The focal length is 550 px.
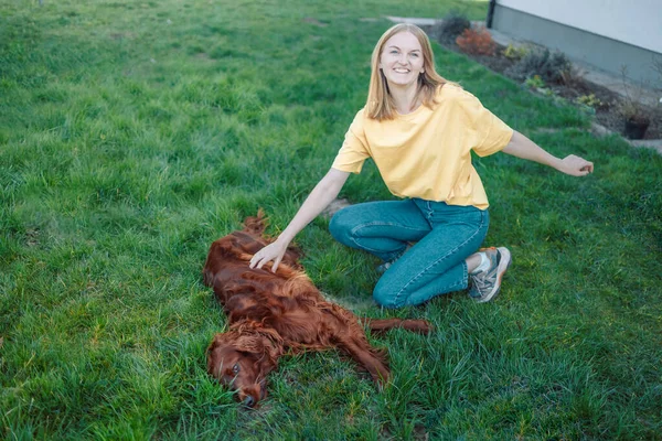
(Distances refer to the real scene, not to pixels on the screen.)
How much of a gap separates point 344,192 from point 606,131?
2.71 metres

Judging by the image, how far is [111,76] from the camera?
588cm

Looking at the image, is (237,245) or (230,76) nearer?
(237,245)

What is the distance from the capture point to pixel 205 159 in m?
4.27

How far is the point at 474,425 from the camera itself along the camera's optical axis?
2.01 m

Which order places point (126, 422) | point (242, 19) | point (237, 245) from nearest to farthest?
1. point (126, 422)
2. point (237, 245)
3. point (242, 19)

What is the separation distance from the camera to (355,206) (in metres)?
3.20

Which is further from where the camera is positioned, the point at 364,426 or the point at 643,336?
the point at 643,336

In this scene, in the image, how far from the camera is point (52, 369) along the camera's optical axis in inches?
84.5

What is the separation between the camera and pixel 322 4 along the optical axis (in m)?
12.3

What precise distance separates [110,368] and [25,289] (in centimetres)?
82

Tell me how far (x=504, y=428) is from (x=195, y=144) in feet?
10.6

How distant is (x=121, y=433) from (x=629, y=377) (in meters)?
2.00

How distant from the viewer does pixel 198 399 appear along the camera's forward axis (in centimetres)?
207

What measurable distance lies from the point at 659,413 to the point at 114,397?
6.79ft

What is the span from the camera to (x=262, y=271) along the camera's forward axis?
8.76 feet

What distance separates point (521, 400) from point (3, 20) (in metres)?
8.65

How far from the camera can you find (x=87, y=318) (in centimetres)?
255

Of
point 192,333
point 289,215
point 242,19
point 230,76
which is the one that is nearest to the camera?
point 192,333

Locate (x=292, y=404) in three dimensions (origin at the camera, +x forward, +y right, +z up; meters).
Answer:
(2.13, -0.15, -0.71)

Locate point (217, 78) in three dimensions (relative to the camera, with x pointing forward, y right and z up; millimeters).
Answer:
(5953, -1217, 1526)

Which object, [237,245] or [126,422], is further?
[237,245]

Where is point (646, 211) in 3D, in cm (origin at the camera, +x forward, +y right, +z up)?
(367, 209, 6)
